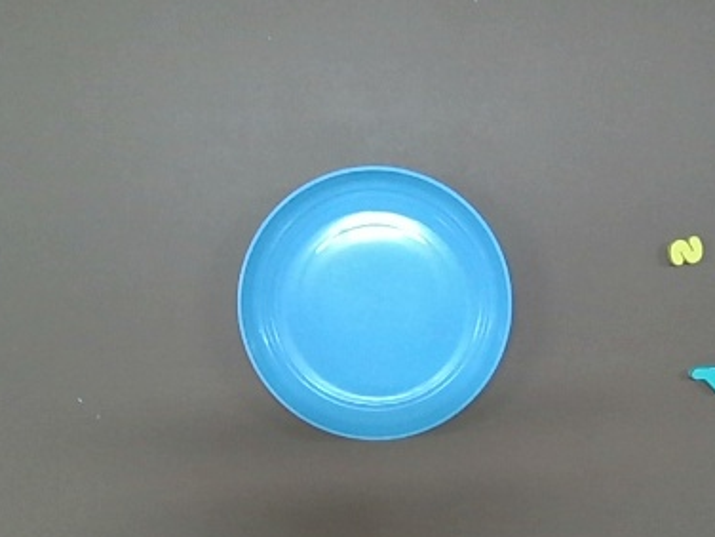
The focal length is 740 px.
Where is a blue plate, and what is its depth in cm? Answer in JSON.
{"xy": [375, 292], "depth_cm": 54.9}
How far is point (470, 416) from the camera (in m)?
0.570
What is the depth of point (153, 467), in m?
0.567
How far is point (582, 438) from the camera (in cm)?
57.5
